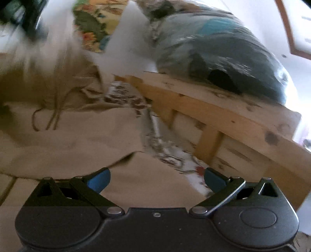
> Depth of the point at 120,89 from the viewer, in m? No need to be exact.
approx. 0.51 metres
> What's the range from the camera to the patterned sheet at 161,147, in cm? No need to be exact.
approx. 36 centimetres
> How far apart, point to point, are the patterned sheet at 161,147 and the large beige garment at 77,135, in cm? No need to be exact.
approx. 21 centimetres
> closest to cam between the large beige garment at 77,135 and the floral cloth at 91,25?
the large beige garment
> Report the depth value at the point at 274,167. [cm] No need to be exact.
approx. 22 centimetres
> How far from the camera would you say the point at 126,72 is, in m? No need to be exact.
approx. 0.70 metres
